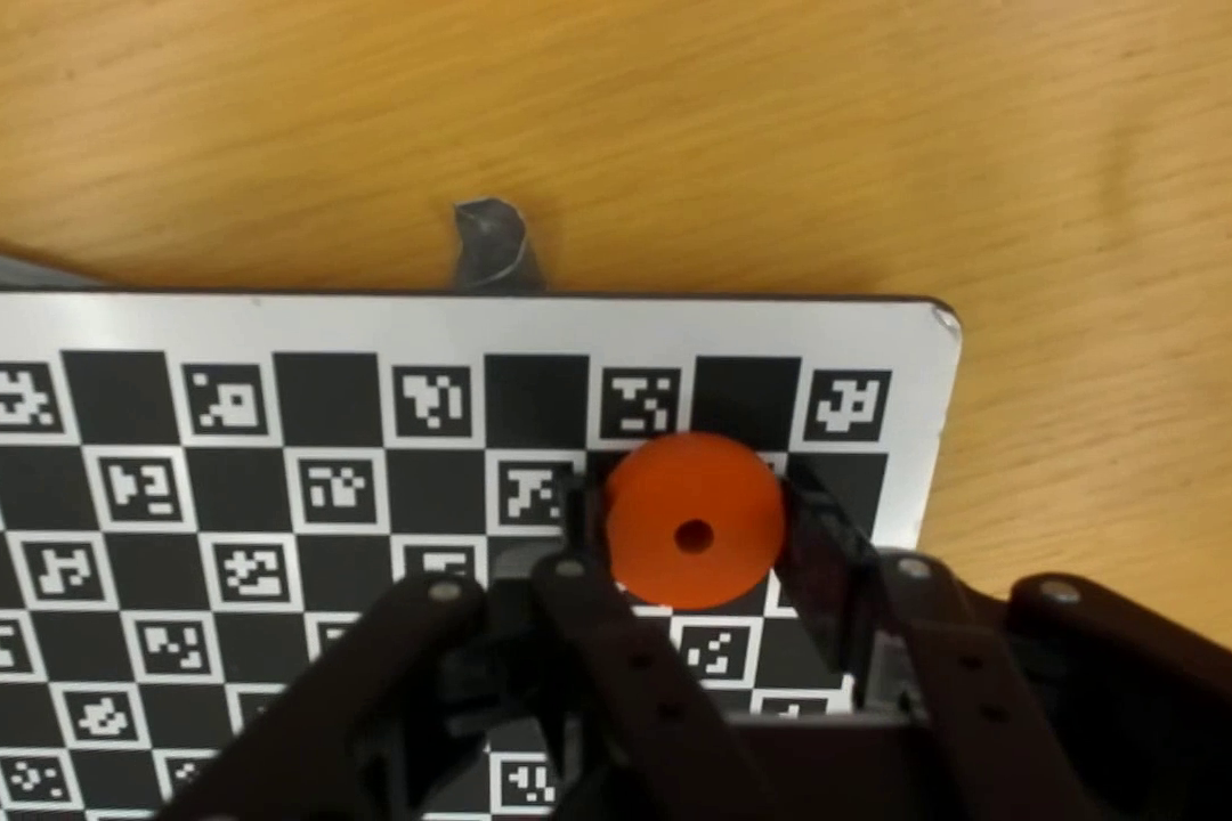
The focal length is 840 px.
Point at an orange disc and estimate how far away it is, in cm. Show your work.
Location: (697, 509)
Opposite edges: (606, 522), (783, 518)
Apparent size = √((783 − 606)² + (522 − 518)²) = 177 px
Actual size ≈ 3.3 cm
Depth = focal length × actual size ÷ apparent size = 840 × 3.3 ÷ 177 = 15.7 cm
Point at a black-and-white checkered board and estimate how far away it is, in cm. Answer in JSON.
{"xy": [134, 477], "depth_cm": 16.9}
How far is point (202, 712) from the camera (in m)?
0.20
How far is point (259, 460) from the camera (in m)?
0.17
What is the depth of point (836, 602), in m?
0.14
